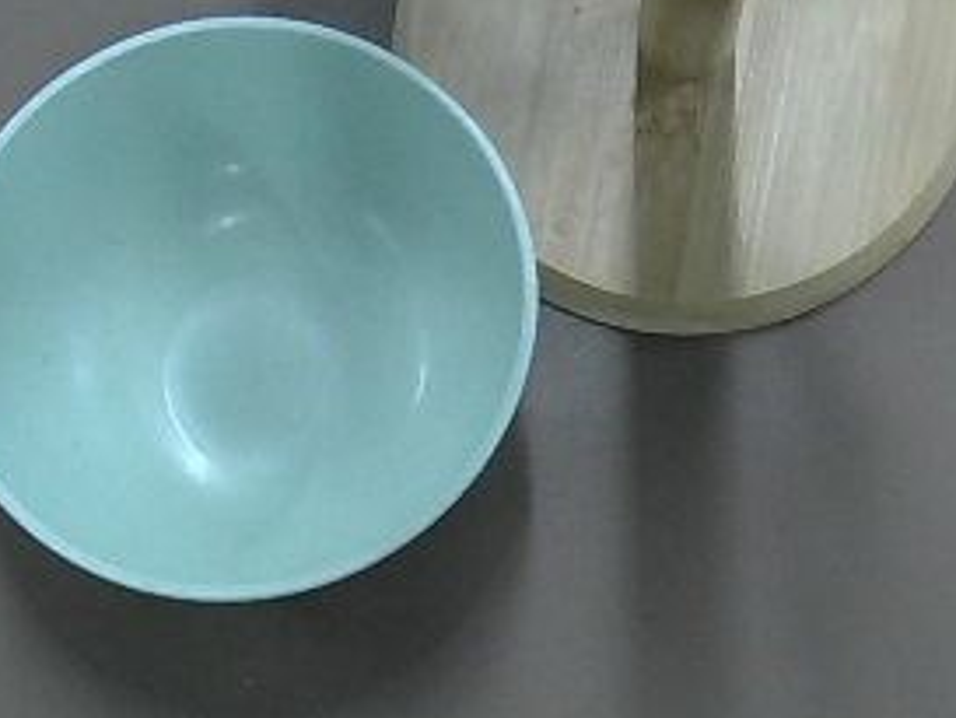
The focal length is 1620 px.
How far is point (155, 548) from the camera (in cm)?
36.9
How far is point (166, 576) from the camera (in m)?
0.357
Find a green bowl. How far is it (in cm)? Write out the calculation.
Pixel: (239, 302)
Edge pixels: (232, 19), (232, 597)
Apparent span = 597 - 19 = 578 px
Actual span ≈ 13.2 cm
Depth = focal length × actual span / apparent span = 1620 × 13.2 / 578 = 37.0 cm
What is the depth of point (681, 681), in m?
0.393
